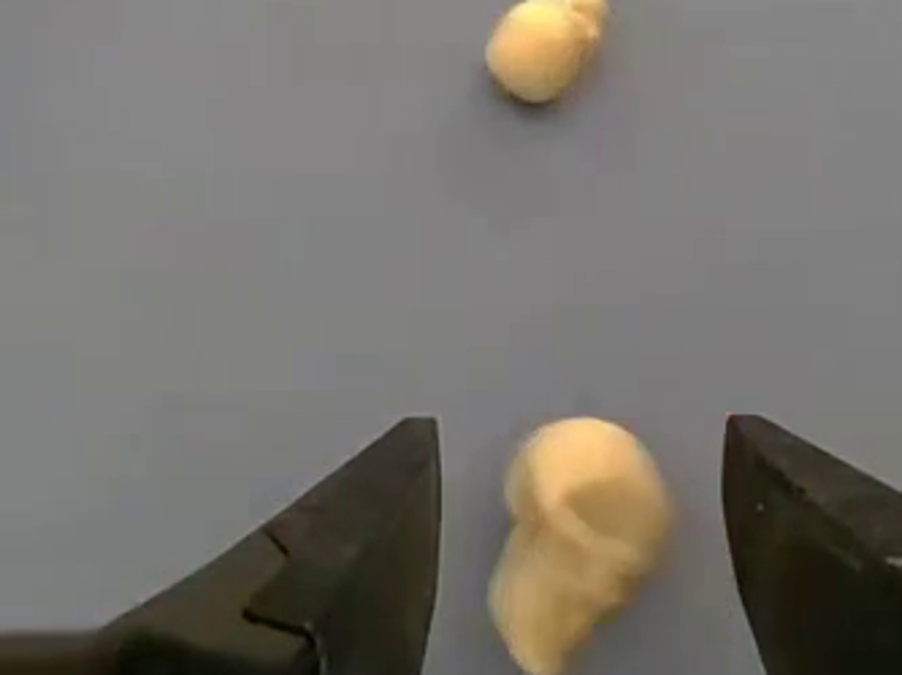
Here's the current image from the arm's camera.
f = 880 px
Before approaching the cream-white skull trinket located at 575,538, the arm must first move 0.1cm to the left and 1.3cm down.
